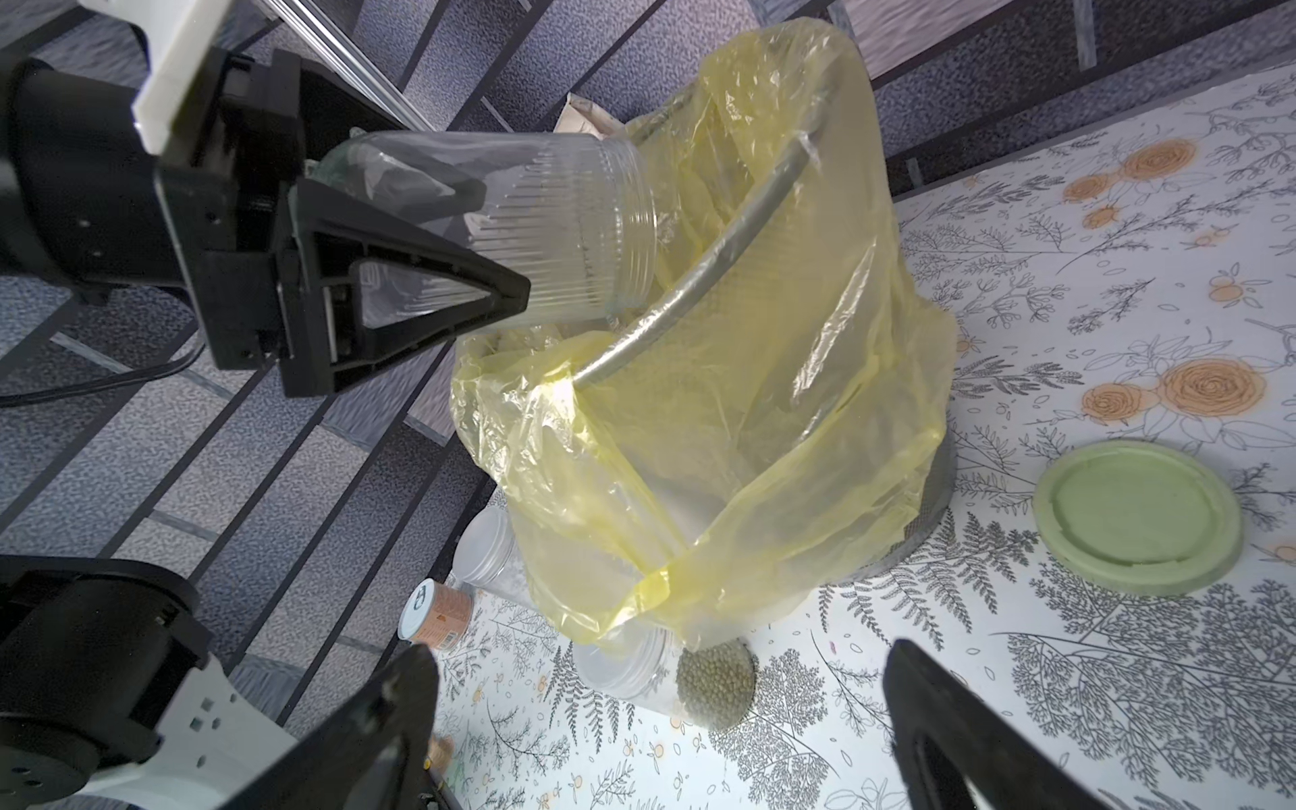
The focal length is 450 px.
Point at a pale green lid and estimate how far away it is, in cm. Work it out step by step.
Position in the image: (1136, 518)
Edges: (1119, 591), (1159, 444)
Size in the image = sqrt((1159 - 1119)**2 + (591 - 444)**2) = 152 px
Physical size ~ 8.2 cm
Distance = focal length * physical size / size in the image = 450 * 8.2 / 152 = 24.3 cm
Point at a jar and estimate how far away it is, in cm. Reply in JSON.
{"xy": [561, 231], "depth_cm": 19.1}
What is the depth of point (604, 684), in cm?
27.0
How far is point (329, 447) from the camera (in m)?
0.683
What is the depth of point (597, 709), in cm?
41.6
